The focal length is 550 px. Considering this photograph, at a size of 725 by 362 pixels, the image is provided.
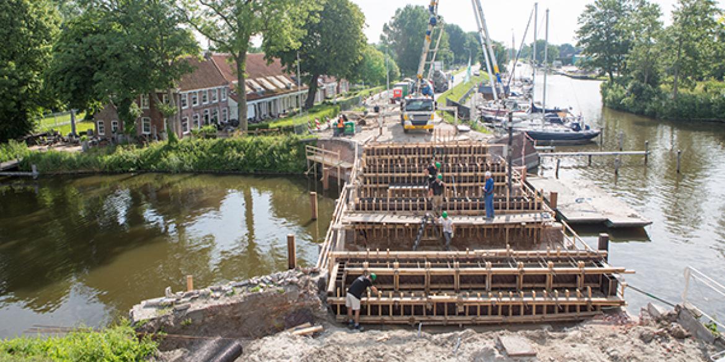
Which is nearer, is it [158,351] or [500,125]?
[158,351]

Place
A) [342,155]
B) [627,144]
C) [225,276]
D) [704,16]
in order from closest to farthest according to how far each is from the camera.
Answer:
[225,276]
[342,155]
[627,144]
[704,16]

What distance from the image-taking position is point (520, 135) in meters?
41.3

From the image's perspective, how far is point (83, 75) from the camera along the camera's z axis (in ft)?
140

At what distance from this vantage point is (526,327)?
16281 mm

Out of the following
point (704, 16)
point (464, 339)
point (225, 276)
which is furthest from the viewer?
point (704, 16)

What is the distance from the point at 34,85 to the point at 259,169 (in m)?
22.4

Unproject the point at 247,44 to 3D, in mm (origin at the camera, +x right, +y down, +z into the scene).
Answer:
(-9537, -11310, 45500)

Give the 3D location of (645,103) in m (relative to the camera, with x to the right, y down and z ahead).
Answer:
(35.14, -9.62, 68.12)

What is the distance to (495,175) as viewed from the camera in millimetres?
27547

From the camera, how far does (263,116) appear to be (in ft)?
198

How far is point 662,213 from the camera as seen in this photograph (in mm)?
29859

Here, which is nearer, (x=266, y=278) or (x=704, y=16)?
(x=266, y=278)

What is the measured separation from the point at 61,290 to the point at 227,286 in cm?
1048

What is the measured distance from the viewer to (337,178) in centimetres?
3900

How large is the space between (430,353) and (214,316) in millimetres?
6028

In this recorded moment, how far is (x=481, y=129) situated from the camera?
44031 millimetres

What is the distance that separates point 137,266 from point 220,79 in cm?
3540

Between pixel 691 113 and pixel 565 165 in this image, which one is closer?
pixel 565 165

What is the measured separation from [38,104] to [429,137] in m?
35.0

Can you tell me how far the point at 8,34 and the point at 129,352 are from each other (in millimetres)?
43199

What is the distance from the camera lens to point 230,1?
4438 centimetres

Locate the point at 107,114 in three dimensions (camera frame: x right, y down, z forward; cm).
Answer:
(-2374, -617, 5106)
